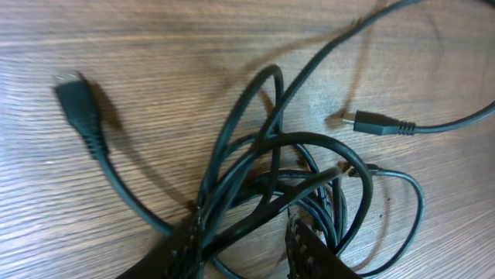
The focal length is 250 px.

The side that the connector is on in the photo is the left.
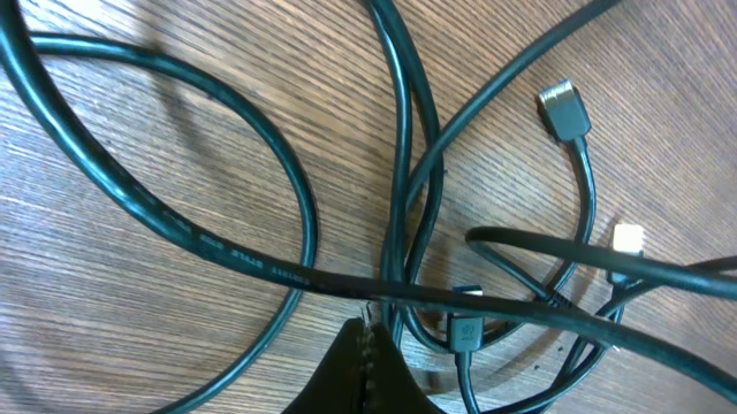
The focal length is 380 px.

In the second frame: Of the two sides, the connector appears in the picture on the right.
